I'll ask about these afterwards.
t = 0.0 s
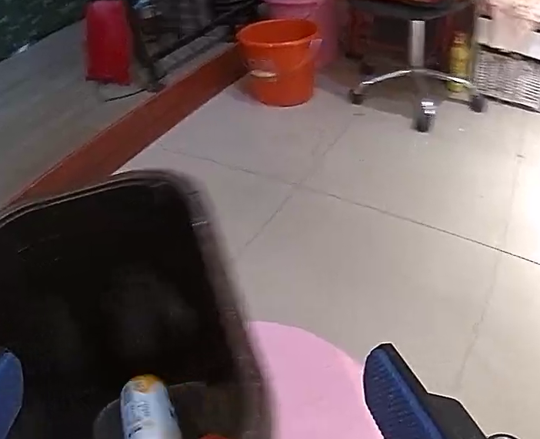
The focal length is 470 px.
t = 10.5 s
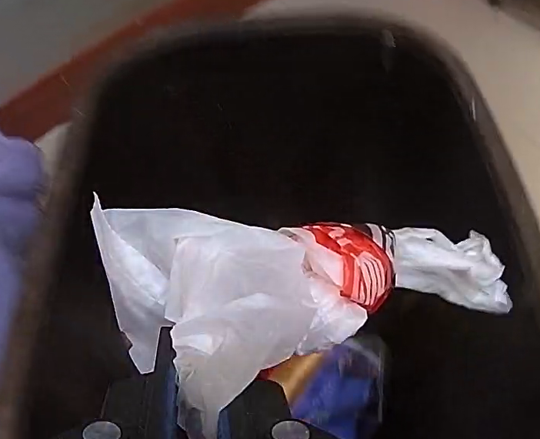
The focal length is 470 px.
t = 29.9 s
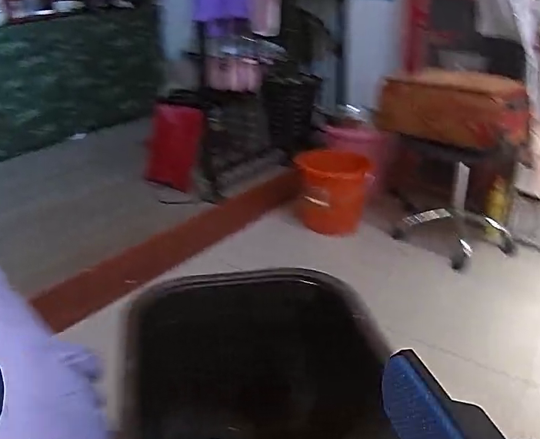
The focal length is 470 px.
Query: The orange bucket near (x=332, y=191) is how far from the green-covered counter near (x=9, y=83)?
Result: Around 1741 mm
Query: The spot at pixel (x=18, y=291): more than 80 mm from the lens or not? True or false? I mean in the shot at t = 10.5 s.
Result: True
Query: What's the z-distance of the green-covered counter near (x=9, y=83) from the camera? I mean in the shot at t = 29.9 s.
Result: Around 2144 mm
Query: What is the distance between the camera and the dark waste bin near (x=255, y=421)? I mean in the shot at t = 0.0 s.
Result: Around 221 mm
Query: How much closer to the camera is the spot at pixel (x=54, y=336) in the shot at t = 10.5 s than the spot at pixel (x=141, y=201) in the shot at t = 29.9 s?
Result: 1576 mm
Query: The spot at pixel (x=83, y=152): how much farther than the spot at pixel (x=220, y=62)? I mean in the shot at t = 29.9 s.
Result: Around 720 mm
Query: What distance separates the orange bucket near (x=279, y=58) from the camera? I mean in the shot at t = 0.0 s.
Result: Around 1563 mm
